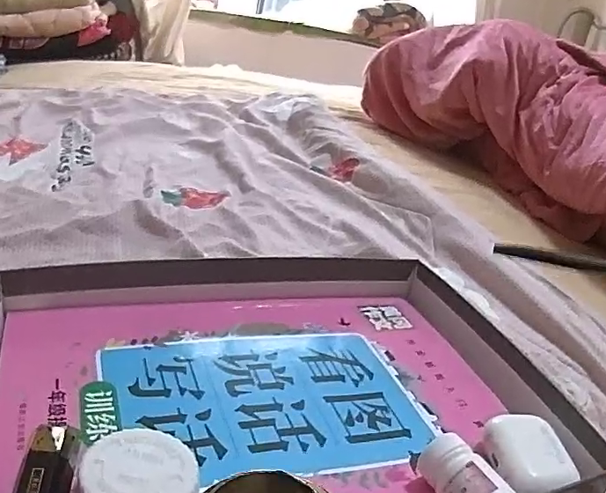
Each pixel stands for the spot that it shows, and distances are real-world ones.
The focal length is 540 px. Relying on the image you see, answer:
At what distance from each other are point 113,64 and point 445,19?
2.282 m

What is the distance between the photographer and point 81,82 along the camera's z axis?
50.24 inches

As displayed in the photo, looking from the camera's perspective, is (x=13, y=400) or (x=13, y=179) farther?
(x=13, y=179)

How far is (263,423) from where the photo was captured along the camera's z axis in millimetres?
255

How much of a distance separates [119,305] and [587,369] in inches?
14.11

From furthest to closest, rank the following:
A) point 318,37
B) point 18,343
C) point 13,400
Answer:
point 318,37, point 18,343, point 13,400

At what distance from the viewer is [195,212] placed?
517 millimetres

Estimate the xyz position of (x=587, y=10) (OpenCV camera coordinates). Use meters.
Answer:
(1.821, -1.657, 2.974)

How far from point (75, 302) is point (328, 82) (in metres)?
2.971

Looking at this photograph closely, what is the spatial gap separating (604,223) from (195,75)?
1201 millimetres

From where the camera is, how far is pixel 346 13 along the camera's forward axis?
353.3 centimetres

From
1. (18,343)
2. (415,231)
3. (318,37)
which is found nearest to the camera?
(18,343)

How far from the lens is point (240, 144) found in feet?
2.351

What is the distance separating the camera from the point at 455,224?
574mm

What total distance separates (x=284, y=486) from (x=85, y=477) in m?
0.116

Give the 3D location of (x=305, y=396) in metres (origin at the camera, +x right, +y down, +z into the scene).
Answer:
(0.002, 0.080, 0.282)

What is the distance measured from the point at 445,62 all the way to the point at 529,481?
91.8 centimetres

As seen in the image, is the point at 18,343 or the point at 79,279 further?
the point at 79,279

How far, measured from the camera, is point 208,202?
21.39 inches

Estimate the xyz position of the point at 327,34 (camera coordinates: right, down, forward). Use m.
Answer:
(0.155, -1.259, 3.035)

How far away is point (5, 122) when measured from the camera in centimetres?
72.0

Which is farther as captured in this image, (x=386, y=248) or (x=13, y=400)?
(x=386, y=248)

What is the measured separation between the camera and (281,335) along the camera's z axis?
1.102 ft
